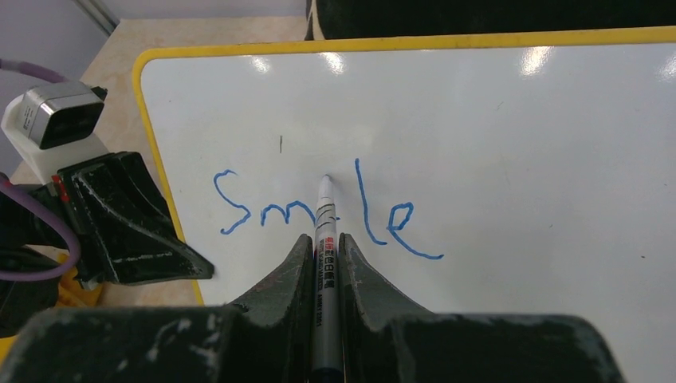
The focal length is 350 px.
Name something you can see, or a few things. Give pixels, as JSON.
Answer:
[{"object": "white marker", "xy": [326, 264]}]

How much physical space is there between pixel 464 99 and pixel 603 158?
0.229 ft

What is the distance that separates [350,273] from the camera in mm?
97

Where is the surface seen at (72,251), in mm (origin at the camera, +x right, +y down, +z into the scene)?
(-204, 44, 261)

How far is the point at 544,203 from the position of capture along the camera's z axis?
0.578 ft

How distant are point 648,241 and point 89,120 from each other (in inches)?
14.43

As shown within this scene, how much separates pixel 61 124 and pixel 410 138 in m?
0.244

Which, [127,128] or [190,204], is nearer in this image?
[190,204]

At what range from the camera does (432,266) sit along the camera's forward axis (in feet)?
0.702

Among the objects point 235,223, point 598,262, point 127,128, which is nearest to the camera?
point 598,262

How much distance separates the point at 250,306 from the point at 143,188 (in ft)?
0.858

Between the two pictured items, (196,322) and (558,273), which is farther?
(558,273)

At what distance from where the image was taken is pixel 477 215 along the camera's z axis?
0.625ft

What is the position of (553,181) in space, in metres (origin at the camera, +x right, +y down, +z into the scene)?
(0.107, -0.006, 0.170)

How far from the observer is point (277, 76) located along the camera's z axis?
19.3 centimetres

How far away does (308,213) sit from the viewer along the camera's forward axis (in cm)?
22.7

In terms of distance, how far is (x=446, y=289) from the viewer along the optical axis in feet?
0.715

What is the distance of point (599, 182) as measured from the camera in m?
0.164
